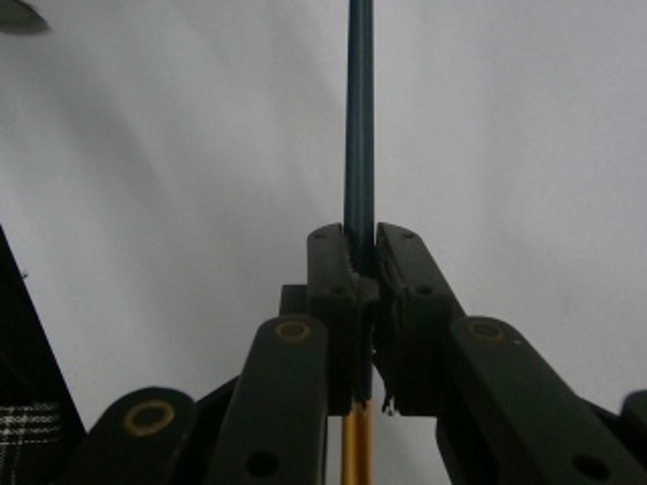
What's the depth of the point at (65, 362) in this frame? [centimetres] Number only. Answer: 18.6
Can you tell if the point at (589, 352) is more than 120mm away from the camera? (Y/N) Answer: Y
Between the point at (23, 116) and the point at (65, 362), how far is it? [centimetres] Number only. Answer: 11.3
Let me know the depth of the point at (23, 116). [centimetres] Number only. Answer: 19.6
